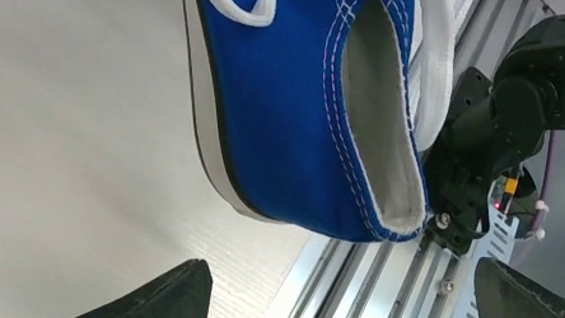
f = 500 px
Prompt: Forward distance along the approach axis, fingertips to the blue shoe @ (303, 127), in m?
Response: 0.033

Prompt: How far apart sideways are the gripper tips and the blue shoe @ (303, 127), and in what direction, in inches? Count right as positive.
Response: -0.4

